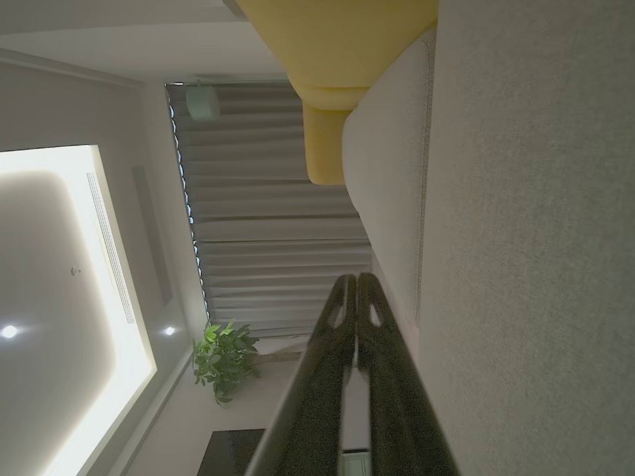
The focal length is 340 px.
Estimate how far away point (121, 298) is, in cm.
253.6
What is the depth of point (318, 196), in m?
3.828
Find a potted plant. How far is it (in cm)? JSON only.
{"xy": [223, 357], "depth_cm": 332.7}
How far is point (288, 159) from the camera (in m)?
3.686
